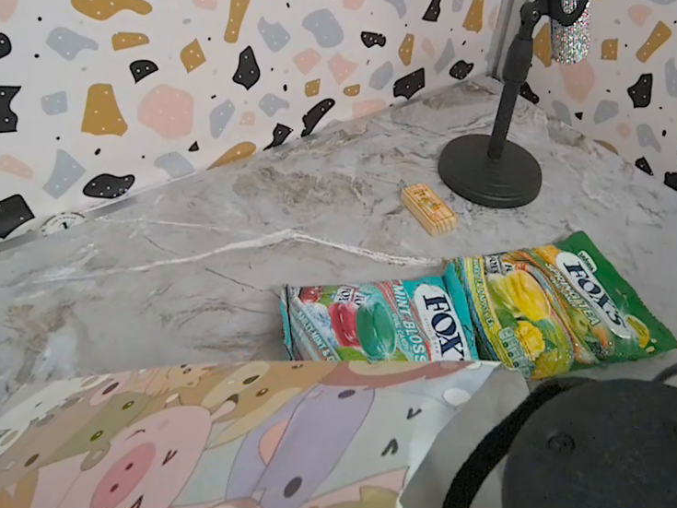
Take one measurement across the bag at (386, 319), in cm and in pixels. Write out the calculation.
Physical size ≈ 14.9 cm
Opposite edges: (283, 323), (469, 317)
Size in the image = √((469 − 283)² + (323 − 317)²) = 186 px
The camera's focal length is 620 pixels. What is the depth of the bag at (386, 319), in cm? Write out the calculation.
Depth = focal length × physical size ÷ size in the image = 620 × 14.9 ÷ 186 = 49.7 cm
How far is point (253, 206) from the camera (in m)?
0.609
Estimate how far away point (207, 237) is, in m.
0.570
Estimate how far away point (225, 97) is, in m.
0.645
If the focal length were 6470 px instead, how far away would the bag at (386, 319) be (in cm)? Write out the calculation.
Depth = focal length × physical size ÷ size in the image = 6470 × 14.9 ÷ 186 = 518.3 cm
